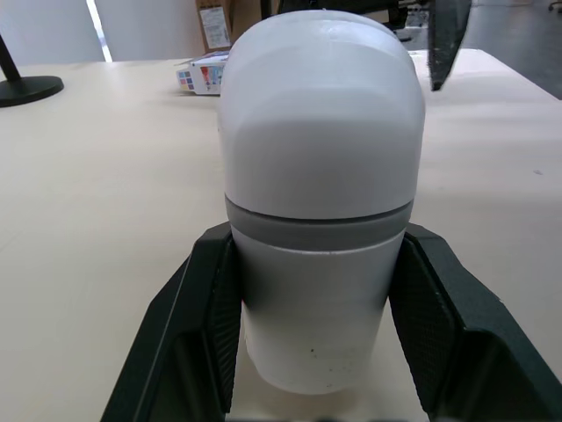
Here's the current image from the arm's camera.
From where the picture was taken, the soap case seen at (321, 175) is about 2.5 inches away.
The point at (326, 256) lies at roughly 2.7 inches from the camera.
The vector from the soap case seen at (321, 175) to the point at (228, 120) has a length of 0.8 inches.
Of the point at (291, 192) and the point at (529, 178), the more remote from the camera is the point at (529, 178).
